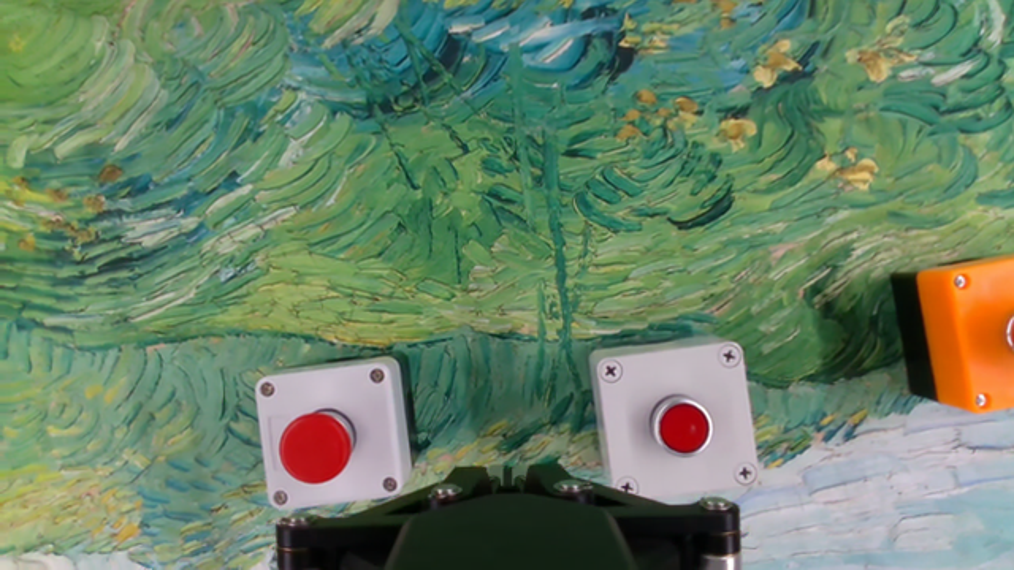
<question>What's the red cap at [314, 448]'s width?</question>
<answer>About 3.6 cm across.</answer>
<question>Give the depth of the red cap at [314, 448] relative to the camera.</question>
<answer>35.0 cm from the camera.</answer>
